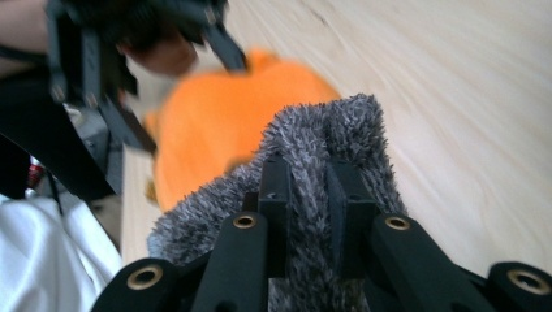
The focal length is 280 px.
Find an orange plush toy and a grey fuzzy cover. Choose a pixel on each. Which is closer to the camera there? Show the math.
Orange plush toy: pixel (221, 107), depth ≈ 14.5 cm
Grey fuzzy cover: pixel (336, 128), depth ≈ 9.5 cm
Comparison: 9.5 < 14.5
Closer: grey fuzzy cover
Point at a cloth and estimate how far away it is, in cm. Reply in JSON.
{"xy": [60, 258], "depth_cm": 27.3}
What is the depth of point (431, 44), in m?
0.286
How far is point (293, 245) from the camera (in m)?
0.082
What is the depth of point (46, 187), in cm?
121.4
